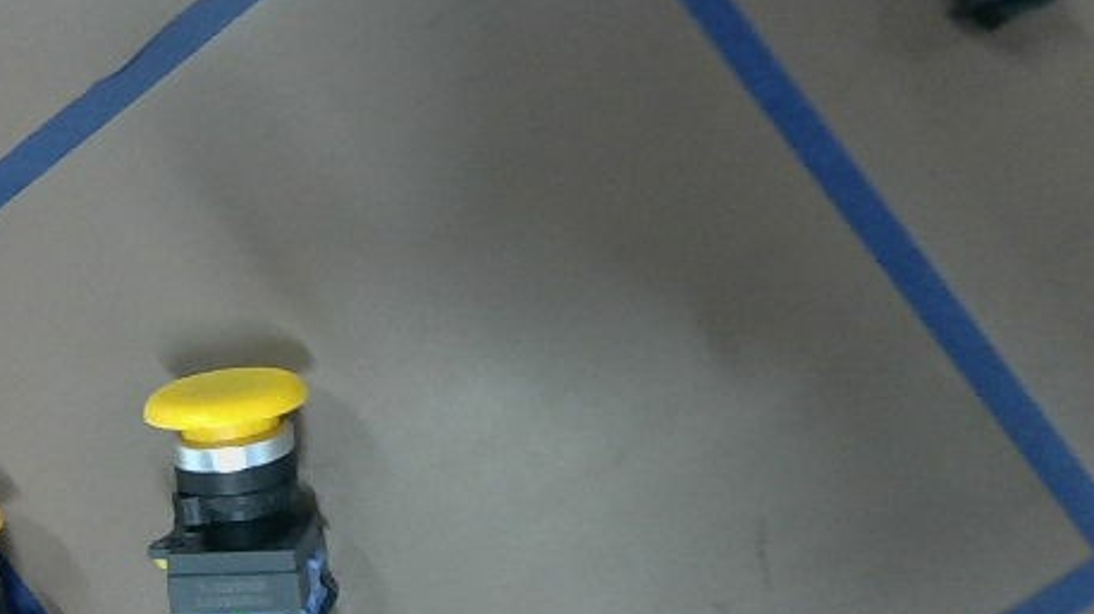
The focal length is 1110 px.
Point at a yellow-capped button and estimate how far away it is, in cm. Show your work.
Pixel: (230, 407)
Opposite edges: (144, 417), (305, 397)
Apparent size = sqrt((305 - 144)^2 + (417 - 397)^2) = 162 px
Real size ≈ 3.8 cm
Depth = focal length * real size / apparent size = 1110 * 3.8 / 162 = 26.0 cm
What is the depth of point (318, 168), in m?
0.280
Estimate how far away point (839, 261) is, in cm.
26.9
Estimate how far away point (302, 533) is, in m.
0.269
